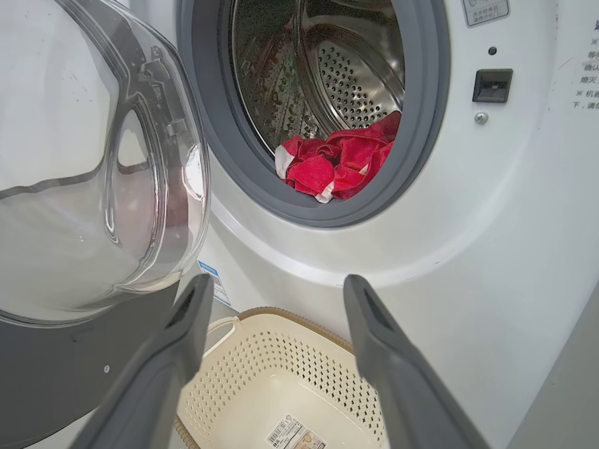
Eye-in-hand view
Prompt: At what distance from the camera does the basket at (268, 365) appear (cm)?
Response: 58.9

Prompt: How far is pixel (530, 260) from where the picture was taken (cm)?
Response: 26.9

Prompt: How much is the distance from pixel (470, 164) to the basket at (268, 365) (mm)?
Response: 478

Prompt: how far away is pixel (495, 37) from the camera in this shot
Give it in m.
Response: 0.236

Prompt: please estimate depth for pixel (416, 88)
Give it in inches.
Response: 11.0

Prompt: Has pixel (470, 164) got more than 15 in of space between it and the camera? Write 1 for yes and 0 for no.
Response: 0

